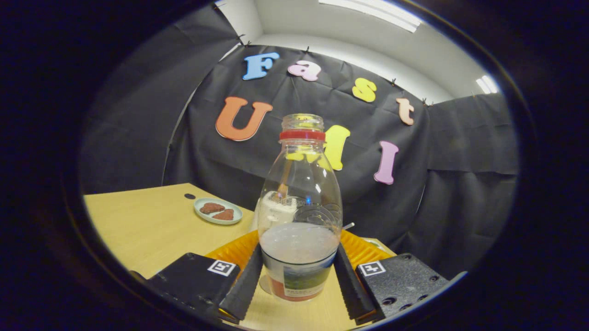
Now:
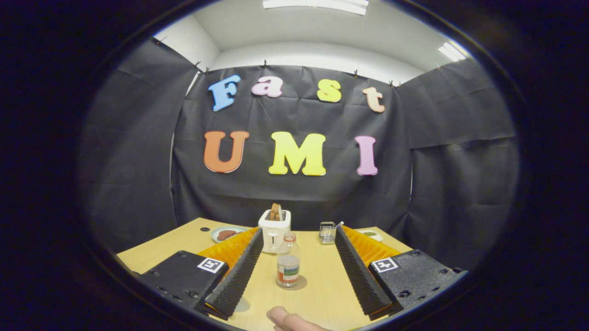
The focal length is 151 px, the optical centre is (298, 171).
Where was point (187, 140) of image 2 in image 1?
[206, 100]
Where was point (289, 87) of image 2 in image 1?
[326, 76]
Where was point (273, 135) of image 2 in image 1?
[298, 116]
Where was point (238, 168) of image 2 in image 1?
[249, 139]
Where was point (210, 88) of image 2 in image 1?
[247, 59]
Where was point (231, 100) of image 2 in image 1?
[263, 73]
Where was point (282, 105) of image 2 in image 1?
[314, 90]
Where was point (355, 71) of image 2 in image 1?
[393, 80]
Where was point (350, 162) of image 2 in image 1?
[369, 165]
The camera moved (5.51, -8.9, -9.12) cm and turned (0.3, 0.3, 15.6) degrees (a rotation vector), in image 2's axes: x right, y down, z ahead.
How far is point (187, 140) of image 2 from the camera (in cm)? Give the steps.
Match in image 1: (206, 100)
Lens distortion: too large to triangulate
Depth by eye ≈ 83.9 cm
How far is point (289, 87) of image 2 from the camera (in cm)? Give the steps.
Match in image 1: (326, 76)
Lens distortion: too large to triangulate
Depth by eye ≈ 96.4 cm
